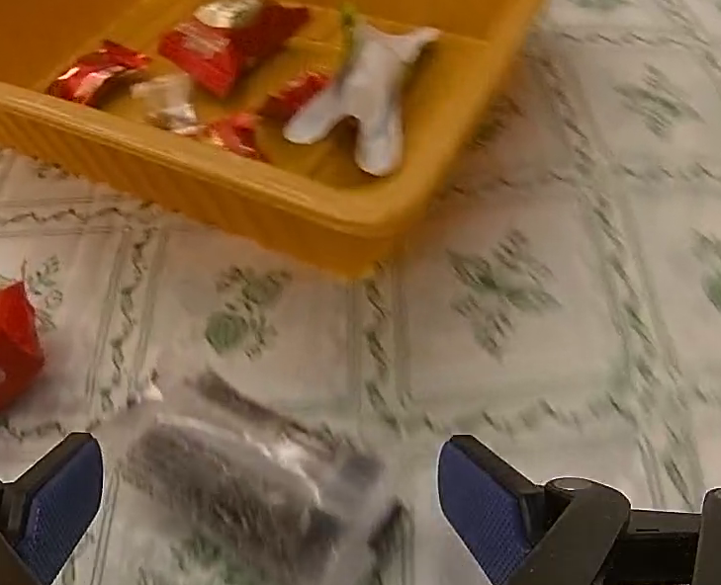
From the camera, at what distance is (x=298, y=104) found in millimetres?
291

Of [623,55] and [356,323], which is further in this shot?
[623,55]

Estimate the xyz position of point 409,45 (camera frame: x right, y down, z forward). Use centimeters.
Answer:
(2.4, -10.9, 31.6)

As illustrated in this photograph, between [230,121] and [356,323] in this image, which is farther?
[230,121]

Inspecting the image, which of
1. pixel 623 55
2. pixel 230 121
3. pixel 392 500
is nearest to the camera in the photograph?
pixel 392 500

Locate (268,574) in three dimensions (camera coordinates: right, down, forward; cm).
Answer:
(-2.2, 7.3, 18.1)

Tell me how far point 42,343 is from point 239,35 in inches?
6.54

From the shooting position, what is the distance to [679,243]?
25.4cm

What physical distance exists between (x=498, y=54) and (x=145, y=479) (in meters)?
0.170

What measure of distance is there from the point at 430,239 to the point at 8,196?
0.602 feet

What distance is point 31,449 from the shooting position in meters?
0.219

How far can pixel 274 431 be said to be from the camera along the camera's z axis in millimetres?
197

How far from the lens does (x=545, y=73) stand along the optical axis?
322mm

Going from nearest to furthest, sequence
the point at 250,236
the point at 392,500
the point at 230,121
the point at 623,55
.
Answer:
the point at 392,500 → the point at 250,236 → the point at 230,121 → the point at 623,55

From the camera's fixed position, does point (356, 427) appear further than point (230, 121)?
No

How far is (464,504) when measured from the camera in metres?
0.121

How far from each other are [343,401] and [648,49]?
0.237 meters

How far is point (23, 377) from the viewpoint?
0.221 meters

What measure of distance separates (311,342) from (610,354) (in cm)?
9.7

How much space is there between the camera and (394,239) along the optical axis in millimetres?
256

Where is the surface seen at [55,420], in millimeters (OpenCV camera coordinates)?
(-99, 43, 226)

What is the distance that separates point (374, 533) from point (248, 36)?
0.767 ft

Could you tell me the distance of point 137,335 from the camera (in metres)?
0.247
